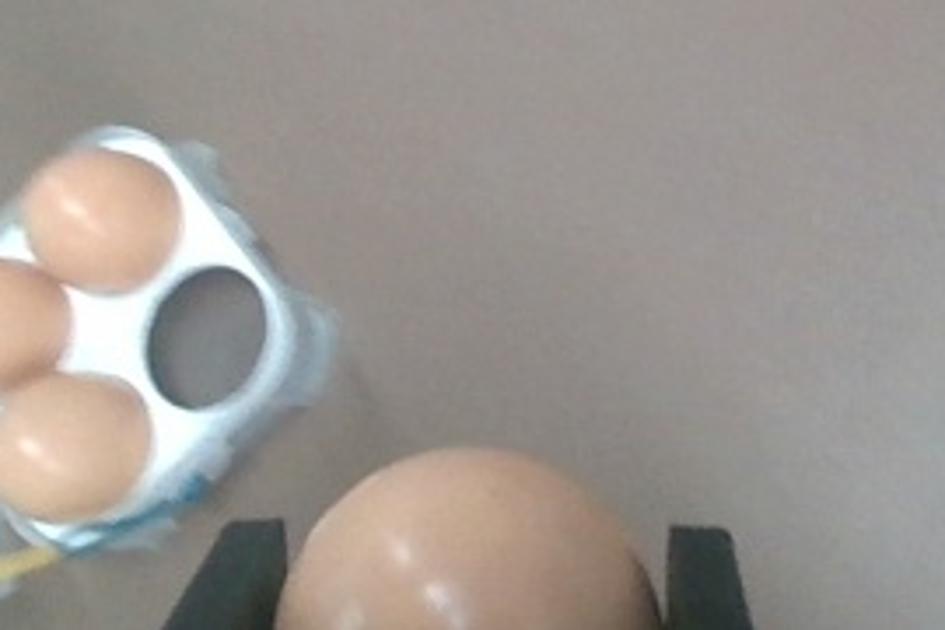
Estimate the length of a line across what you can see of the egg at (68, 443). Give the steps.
Actual span ≈ 3.9 cm
Opposite edges: (68, 372), (68, 519)
Span in pixels = 519 - 372 = 147 px
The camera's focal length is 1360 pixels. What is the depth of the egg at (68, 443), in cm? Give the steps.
Distance = focal length × actual span / span in pixels = 1360 × 3.9 / 147 = 36.1 cm
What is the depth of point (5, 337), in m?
0.374
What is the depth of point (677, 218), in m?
0.394
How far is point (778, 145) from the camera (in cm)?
39.4
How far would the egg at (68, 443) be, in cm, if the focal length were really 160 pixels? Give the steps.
Distance = focal length × actual span / span in pixels = 160 × 3.9 / 147 = 4.2 cm
